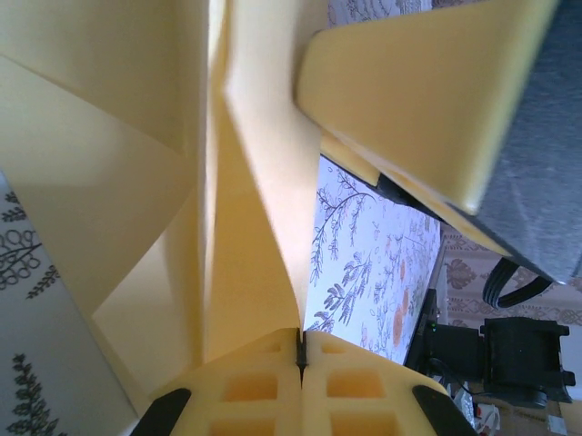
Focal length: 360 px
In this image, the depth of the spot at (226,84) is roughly 6.7 cm.
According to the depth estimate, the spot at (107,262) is 7.8 cm from the camera.
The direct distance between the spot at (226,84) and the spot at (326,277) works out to 13.8 cm.
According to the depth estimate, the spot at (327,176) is 18.9 cm from the camera.
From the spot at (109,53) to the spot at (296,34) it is 4.2 cm.
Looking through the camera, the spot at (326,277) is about 18.9 cm away.
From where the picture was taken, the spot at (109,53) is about 7.7 cm away.
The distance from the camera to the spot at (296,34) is 7.0 cm.
